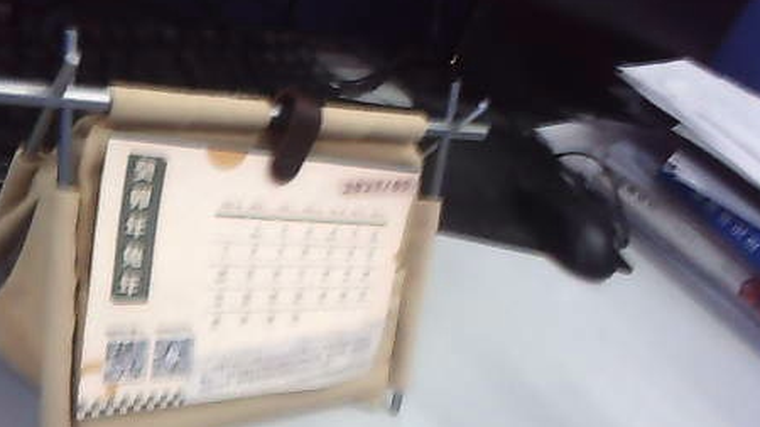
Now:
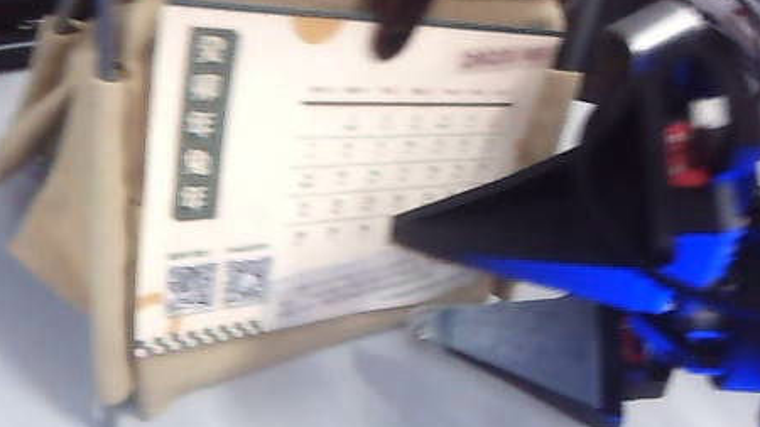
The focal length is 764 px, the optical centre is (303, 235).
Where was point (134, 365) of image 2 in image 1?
[75, 426]
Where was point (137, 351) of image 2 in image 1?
[78, 414]
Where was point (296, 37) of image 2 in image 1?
[210, 165]
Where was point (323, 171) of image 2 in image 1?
[234, 270]
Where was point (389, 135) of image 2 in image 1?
[287, 244]
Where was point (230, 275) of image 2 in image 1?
[158, 353]
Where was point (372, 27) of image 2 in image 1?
[269, 160]
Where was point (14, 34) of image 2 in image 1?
out of view
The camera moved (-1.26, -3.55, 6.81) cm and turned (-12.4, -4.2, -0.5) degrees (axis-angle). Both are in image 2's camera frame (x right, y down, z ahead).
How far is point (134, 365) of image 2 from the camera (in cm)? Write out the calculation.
In image 1: (75, 426)
Lens distortion: small
Corrected for the turn = (75, 426) rotated by (12.4, 4.2, 0.5) degrees = (140, 253)
Disparity in y = 253 - 365 = -112 px
Pixels from centre = 253 - 235 = 18 px
Depth = (focal length * move down - pixels from centre * move ahead) / disparity = (764 * (-3.55) - 18 * 6.81) / (-112) = (-2712.2 - 122.58) / (-112) = -2834.78 / (-112) = 25.3 cm
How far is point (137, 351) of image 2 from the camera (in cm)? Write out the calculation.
In image 1: (78, 414)
Lens distortion: small
Corrected for the turn = (78, 414) rotated by (12.4, 4.2, 0.5) degrees = (142, 242)
Disparity in y = 242 - 351 = -109 px
Pixels from centre = 242 - 235 = 7 px
Depth = (focal length * move down - pixels from centre * move ahead) / disparity = (764 * (-3.55) - 7 * 6.81) / (-109) = (-2712.2 - 47.67) / (-109) = -2759.87 / (-109) = 25.3 cm
